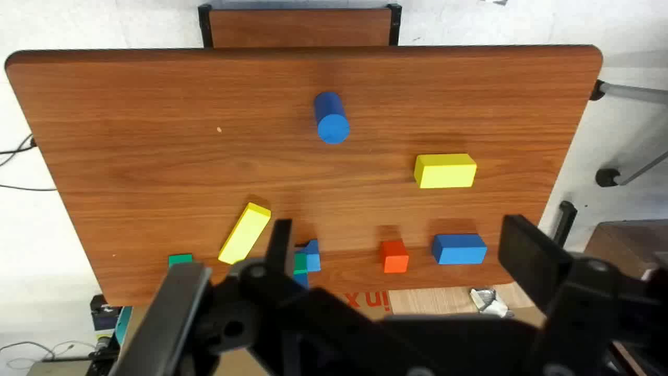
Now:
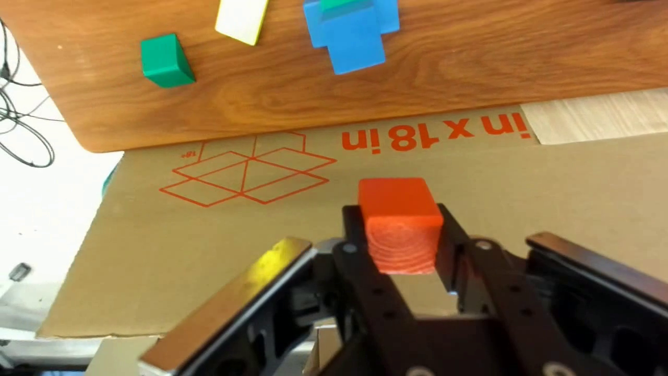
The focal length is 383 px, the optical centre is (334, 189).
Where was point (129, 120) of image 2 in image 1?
[148, 290]
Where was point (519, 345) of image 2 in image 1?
on the gripper
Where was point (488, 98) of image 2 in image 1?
[368, 288]
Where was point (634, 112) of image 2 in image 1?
[442, 298]
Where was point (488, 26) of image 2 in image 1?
[367, 260]
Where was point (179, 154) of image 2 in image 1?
hidden
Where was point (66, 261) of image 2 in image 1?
out of view
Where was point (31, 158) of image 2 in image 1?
out of view
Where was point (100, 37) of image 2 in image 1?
[143, 252]
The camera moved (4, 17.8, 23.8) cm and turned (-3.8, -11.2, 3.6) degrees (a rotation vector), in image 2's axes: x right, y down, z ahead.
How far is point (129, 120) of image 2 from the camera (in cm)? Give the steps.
Match in image 1: (148, 290)
Lens distortion: small
Corrected for the turn = (148, 290) rotated by (3.8, 11.2, -3.6) degrees = (241, 266)
Parallax in y = 266 - 120 = 146 px
Pixels from centre = 266 - 189 = 77 px
Depth = (focal length * move down - pixels from centre * move ahead) / parallax = (383 * 17.8 - 77 * 23.8) / 146 = (6817.4 - 1832.6) / 146 = 4984.8 / 146 = 34.1 cm
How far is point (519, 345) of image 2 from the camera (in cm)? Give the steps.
Match in image 1: it moves with the camera, so can't triangulate
Estimated depth ≈ 7.7 cm
